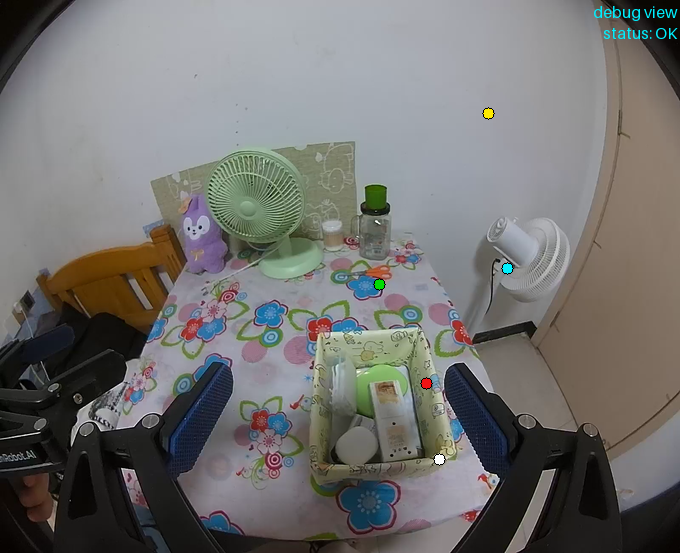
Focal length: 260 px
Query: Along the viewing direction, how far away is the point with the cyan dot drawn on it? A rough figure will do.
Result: ~71 cm.
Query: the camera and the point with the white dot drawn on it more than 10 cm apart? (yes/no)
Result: Yes.
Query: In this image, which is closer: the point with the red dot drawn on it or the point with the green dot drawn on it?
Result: The point with the red dot drawn on it.
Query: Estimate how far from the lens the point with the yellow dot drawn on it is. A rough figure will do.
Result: ~54 cm.
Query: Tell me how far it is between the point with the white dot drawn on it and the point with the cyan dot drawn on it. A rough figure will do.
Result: ~70 cm.
